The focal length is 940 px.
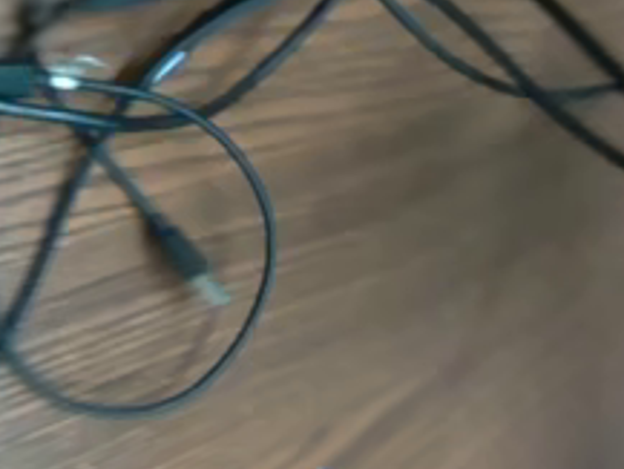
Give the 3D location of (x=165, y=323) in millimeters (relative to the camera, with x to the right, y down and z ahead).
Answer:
(-52, 32, 331)

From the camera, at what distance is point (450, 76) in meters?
0.439

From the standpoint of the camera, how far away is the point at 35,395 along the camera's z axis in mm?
294

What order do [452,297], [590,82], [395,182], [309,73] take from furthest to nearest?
[590,82] > [452,297] > [395,182] > [309,73]

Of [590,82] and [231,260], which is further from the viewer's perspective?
[590,82]

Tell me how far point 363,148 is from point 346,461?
12.9 cm

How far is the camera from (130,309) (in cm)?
32.0

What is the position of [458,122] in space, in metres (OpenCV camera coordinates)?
(0.062, -0.050, 0.445)

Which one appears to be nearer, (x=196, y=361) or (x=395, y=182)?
(x=196, y=361)

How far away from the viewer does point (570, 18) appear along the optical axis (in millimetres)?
505

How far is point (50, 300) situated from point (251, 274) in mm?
88

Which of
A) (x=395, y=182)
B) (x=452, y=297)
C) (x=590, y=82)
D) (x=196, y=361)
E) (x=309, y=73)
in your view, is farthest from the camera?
(x=590, y=82)

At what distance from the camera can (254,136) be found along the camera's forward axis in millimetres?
357

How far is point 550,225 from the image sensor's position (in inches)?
19.71

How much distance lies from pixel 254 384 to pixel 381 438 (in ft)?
0.257

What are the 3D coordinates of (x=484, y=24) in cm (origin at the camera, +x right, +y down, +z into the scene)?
(7.5, -9.6, 45.6)

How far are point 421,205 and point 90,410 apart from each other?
0.182m

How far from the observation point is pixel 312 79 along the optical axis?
377 mm

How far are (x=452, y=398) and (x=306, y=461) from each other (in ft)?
0.303

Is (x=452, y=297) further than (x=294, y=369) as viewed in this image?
Yes

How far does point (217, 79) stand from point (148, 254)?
70 mm

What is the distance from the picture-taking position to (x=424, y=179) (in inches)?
16.90

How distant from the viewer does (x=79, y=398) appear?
306 mm
